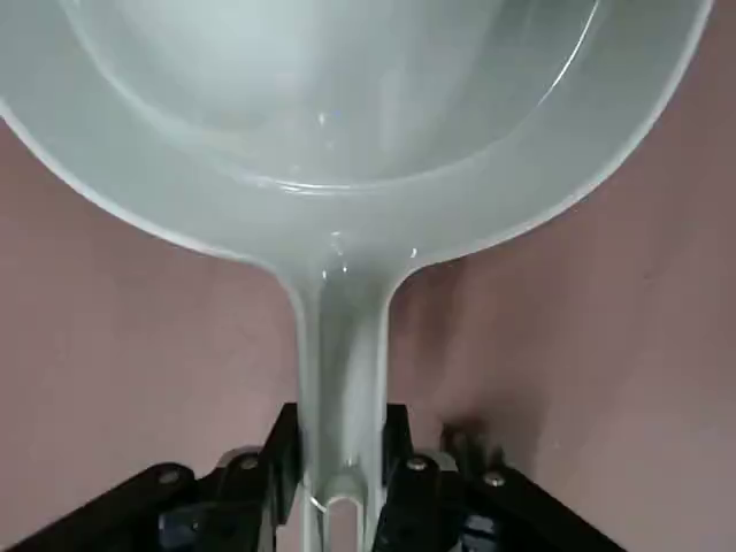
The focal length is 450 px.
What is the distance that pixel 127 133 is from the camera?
154 mm

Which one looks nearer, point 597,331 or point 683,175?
point 683,175

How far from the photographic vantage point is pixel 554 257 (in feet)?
0.65

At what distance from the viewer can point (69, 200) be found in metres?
0.20

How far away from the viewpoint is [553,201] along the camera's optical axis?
0.446 feet

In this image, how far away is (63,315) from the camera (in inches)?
8.57

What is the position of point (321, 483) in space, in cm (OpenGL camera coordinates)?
(-1.5, -6.4, -14.1)

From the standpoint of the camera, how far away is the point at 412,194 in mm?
171

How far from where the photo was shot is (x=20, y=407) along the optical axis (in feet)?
0.78

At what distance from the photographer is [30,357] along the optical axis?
8.91 inches

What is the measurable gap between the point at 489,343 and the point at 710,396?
117mm

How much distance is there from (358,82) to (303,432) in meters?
0.13

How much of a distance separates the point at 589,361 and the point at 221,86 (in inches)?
8.06

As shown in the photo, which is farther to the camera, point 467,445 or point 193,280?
point 467,445

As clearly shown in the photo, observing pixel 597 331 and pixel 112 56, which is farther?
pixel 597 331

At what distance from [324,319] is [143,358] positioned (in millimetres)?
133

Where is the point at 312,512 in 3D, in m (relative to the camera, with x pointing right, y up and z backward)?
(-0.018, -0.073, -0.140)

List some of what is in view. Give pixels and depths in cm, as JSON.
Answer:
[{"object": "dustpan", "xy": [346, 151], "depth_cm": 17.5}]
